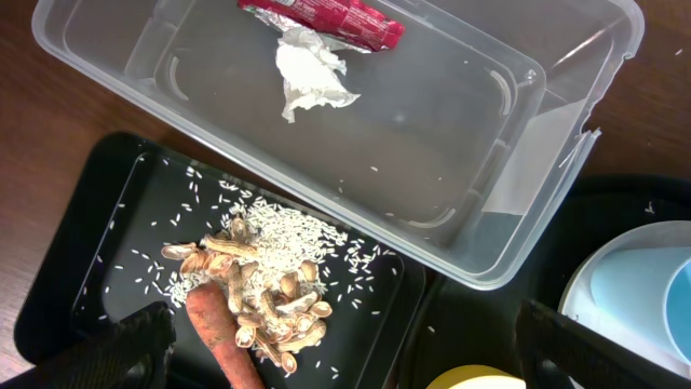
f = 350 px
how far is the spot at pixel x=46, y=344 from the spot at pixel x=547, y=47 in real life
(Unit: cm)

45.6 cm

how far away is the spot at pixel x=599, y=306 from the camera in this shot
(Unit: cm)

28.6 cm

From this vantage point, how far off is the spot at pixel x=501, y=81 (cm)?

29.8 cm

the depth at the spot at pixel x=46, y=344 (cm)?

27.5 cm

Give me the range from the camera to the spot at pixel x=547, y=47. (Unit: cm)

26.7 cm

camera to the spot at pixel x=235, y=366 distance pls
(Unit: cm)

27.5 cm

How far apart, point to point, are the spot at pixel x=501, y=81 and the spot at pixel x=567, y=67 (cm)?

5.3 cm

